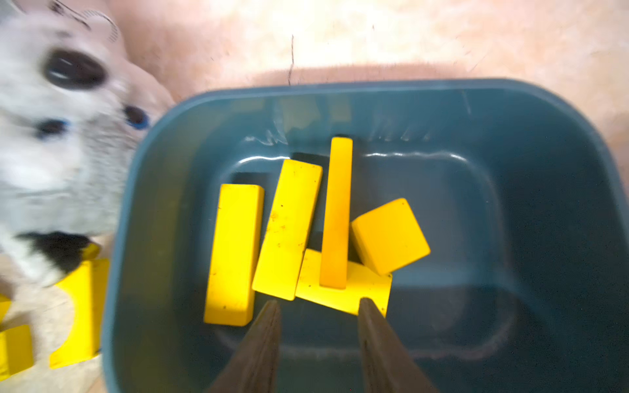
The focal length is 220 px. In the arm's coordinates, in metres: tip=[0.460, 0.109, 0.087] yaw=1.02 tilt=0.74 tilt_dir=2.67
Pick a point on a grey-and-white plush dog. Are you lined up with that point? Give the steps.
Grey-and-white plush dog: pixel (82, 104)
Where the gripper would land if it went straight down: (323, 299)
Offset right in the picture ≈ -0.119 m
Offset up in the picture ≈ 0.093 m
Picture right, in the arm's axes = (cos(yaw), sin(yaw)) = (cos(1.02), sin(1.02)) = (0.523, 0.852)
Picture up, in the arm's axes = (-sin(yaw), cos(yaw)) = (-0.852, 0.523)
Move = offset right · picture right + offset up · picture up = -0.119 · (0.523, 0.852) + 0.093 · (-0.852, 0.523) = (-0.141, -0.053) m
Goal = tip + move = (0.460, 0.109) + (-0.141, -0.053) = (0.319, 0.056) m
Length of the move = √((-0.141)² + (-0.053)²) = 0.151 m
Lined up (within 0.02 m)? 0.151 ≥ 0.02, so no
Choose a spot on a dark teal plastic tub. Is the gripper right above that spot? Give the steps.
Dark teal plastic tub: pixel (507, 315)
Where the gripper would land if it went straight down: (323, 299)
Offset right in the picture ≈ 0.122 m
Offset up in the picture ≈ -0.010 m
Picture right, in the arm's axes = (cos(yaw), sin(yaw)) = (cos(1.02), sin(1.02)) = (0.523, 0.852)
Picture up, in the arm's axes = (-sin(yaw), cos(yaw)) = (-0.852, 0.523)
Move = offset right · picture right + offset up · picture up = 0.122 · (0.523, 0.852) + (-0.010) · (-0.852, 0.523) = (0.072, 0.099) m
Goal = tip + move = (0.460, 0.109) + (0.072, 0.099) = (0.532, 0.208) m
Length of the move = √(0.072² + 0.099²) = 0.122 m
Lined up (within 0.02 m)? 0.122 ≥ 0.02, so no
